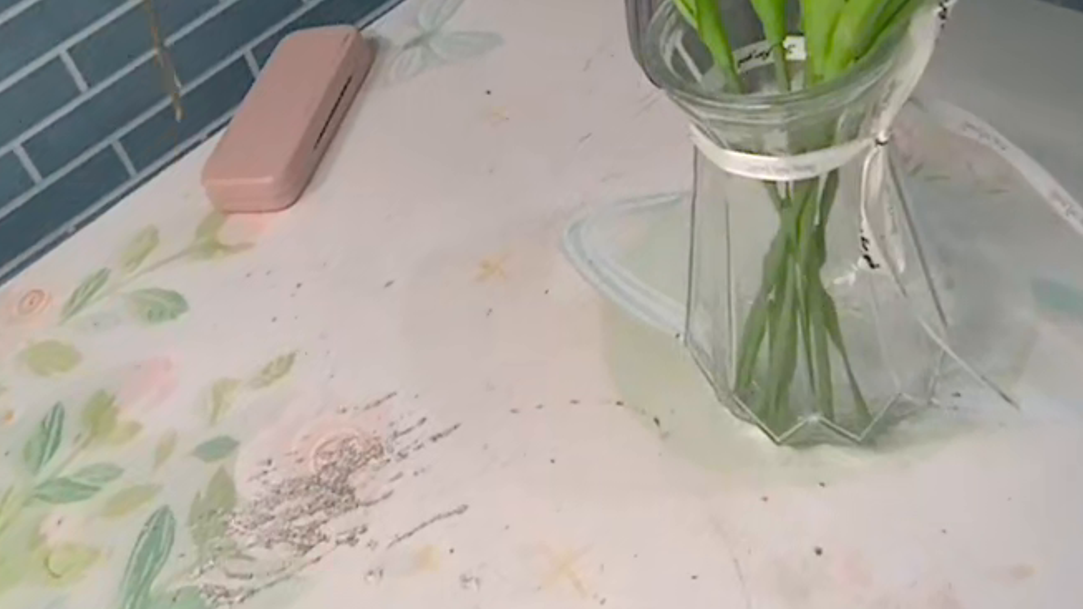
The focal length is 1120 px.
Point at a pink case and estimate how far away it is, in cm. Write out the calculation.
Position in the image: (281, 136)
Endpoints: (232, 211), (346, 26)
Size in pixels = √((346 - 232)² + (211 - 26)²) = 217 px
Actual size ≈ 15.7 cm
Depth = focal length × actual size / size in pixels = 1120 × 15.7 / 217 = 81.0 cm
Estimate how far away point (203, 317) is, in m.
0.69
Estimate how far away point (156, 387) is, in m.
0.66
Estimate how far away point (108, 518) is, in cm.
59.9
